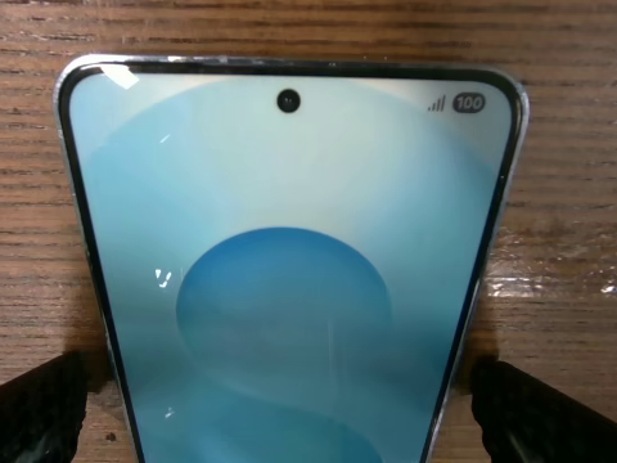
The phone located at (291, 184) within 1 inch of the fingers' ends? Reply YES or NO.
NO
